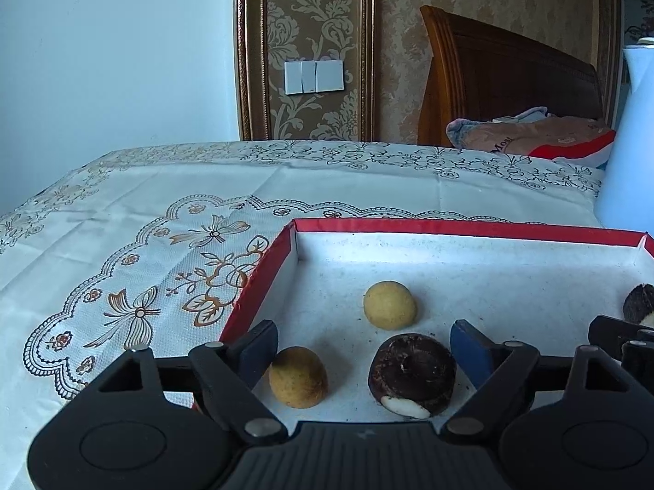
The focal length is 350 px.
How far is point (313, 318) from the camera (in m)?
0.207
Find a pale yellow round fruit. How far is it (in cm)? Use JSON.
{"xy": [390, 305], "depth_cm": 18.5}
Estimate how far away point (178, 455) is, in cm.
4.6
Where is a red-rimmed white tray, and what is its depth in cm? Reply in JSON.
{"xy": [535, 285], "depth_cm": 23.2}
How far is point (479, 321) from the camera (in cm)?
20.5
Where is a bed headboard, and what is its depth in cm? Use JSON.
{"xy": [487, 71], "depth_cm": 112.7}
